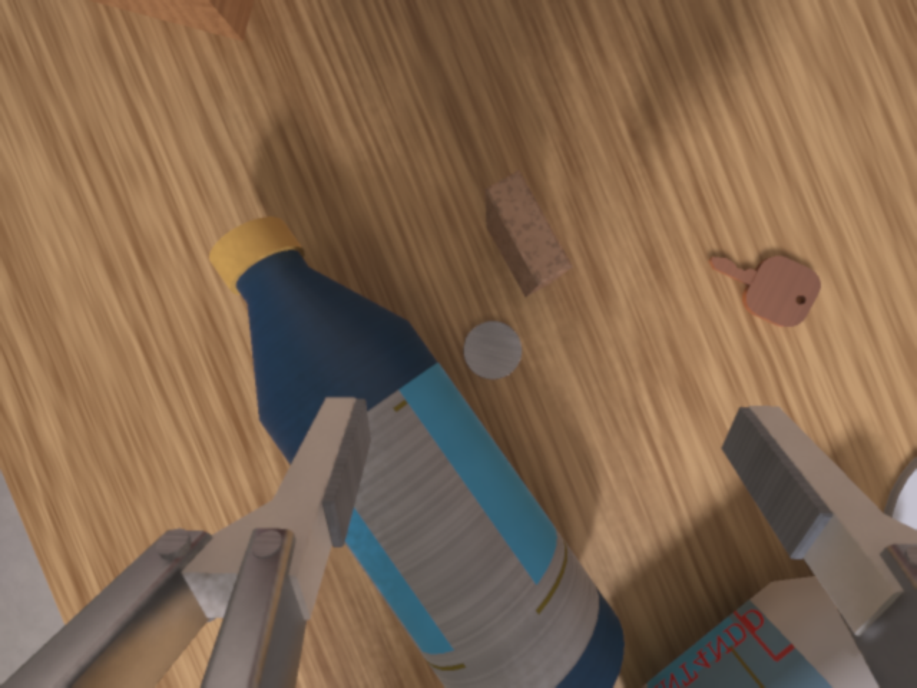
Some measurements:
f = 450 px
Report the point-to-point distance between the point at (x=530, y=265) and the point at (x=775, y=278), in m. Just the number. 0.115
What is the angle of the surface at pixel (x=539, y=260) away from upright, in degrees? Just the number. 90
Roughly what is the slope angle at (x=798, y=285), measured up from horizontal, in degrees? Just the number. 0
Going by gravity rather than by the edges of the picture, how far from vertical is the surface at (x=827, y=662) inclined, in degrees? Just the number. 51
